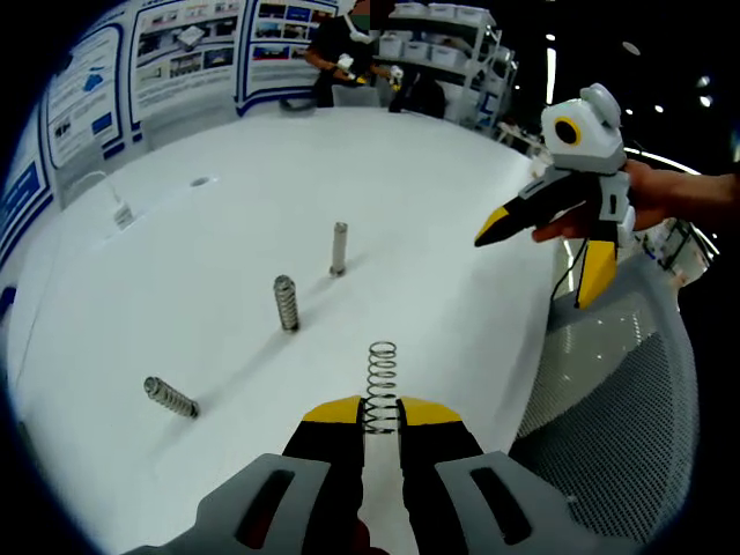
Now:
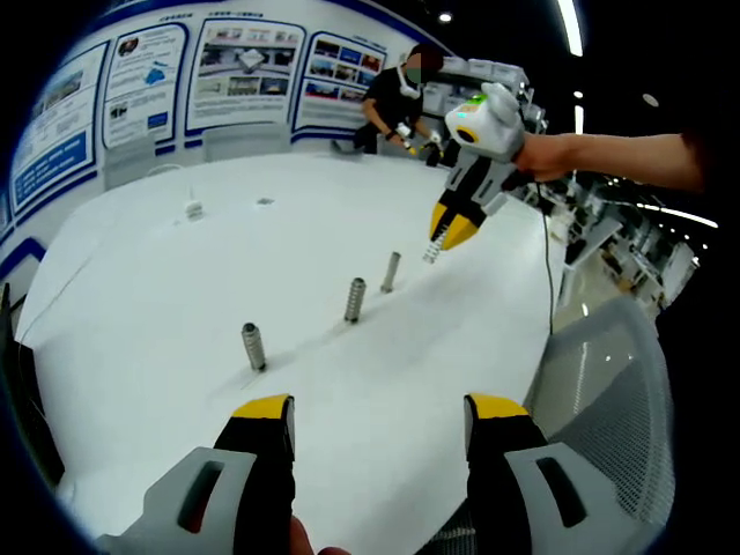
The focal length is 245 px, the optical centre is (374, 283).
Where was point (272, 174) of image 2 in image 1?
[211, 148]
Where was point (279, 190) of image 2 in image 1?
[215, 165]
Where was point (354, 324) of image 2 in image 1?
[295, 332]
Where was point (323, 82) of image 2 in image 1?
[271, 44]
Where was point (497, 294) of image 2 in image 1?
[481, 256]
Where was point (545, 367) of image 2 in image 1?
[545, 343]
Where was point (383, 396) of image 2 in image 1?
hidden
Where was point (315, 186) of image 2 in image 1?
[256, 152]
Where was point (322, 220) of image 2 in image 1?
[259, 192]
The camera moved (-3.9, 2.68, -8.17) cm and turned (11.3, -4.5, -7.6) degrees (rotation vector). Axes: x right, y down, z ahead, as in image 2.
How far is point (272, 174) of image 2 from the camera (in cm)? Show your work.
Match in image 1: (211, 148)
Lens distortion: too large to triangulate
Depth: about 68.2 cm
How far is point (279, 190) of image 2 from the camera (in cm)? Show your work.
Match in image 1: (215, 165)
Lens distortion: too large to triangulate
Depth: about 57.0 cm
